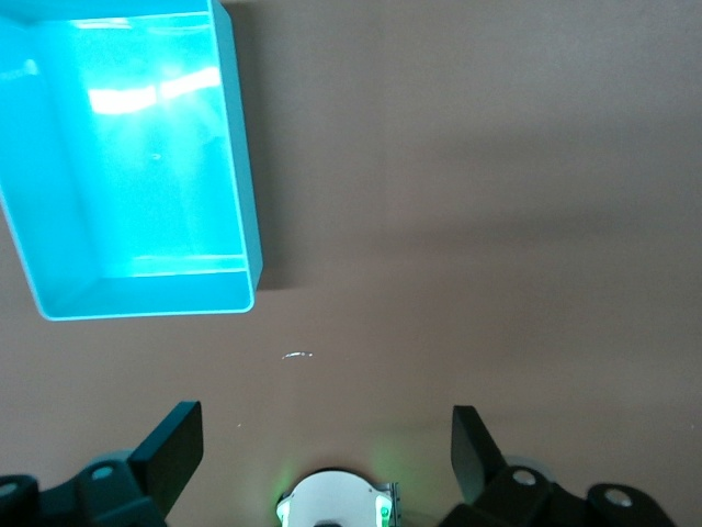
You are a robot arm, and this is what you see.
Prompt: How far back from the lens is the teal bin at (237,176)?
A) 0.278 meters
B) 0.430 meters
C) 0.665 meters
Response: B

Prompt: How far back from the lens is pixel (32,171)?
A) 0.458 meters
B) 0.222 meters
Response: A

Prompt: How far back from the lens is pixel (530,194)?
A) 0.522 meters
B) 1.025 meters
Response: A

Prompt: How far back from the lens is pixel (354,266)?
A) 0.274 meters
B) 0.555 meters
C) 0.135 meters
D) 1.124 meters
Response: B

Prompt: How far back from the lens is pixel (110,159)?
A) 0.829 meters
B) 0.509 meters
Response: B

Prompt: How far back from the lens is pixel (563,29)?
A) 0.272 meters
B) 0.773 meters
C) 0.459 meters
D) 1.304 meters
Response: C

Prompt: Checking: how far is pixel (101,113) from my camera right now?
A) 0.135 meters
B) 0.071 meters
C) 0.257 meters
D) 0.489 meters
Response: D

